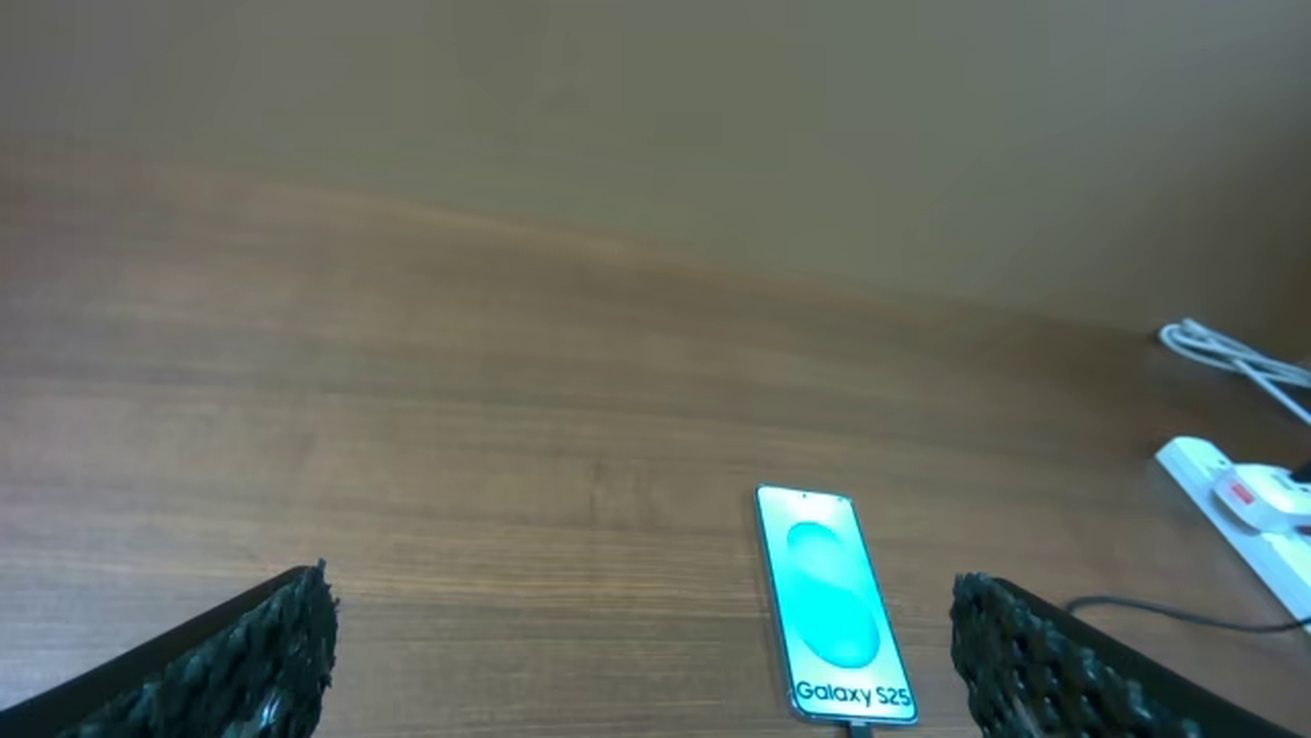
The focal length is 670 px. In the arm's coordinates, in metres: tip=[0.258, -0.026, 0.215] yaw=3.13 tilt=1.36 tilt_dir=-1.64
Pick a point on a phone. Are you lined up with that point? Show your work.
Phone: pixel (849, 683)
Where the gripper would land if it went straight down: below the image
Error right in the image ≈ 0.163 m
Error up in the image ≈ 0.115 m
Image right, in the arm's axes = (cos(yaw), sin(yaw)) = (cos(3.13), sin(3.13)) = (-1.000, 0.012)
Image up, in the arm's axes = (-sin(yaw), cos(yaw)) = (-0.012, -1.000)
Move = error right * image right + error up * image up = 0.163 * (-1.000, 0.012) + 0.115 * (-0.012, -1.000) = (-0.164, -0.113) m
Goal = tip + move = (0.258, -0.026) + (-0.164, -0.113) = (0.094, -0.139) m
Length of the move = sqrt((-0.164)^2 + (-0.113)^2) = 0.199 m
Lined up (within 0.02 m)? 0.199 >= 0.02, so no
